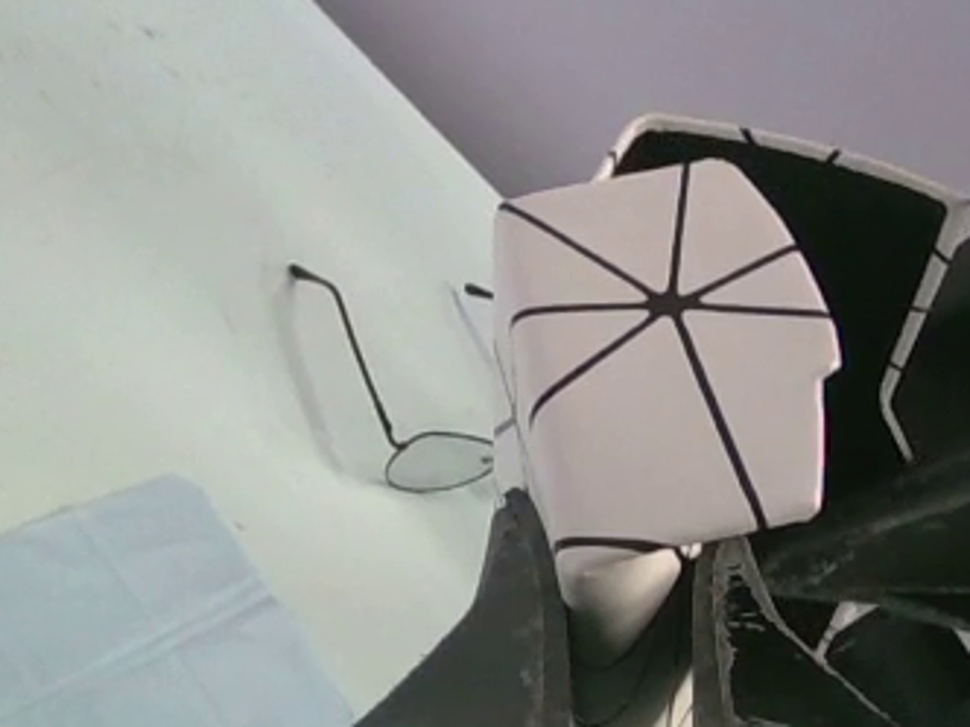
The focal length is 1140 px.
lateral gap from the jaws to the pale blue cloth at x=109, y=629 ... Left by 8 inches.
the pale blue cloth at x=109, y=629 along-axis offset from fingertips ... 5 inches.
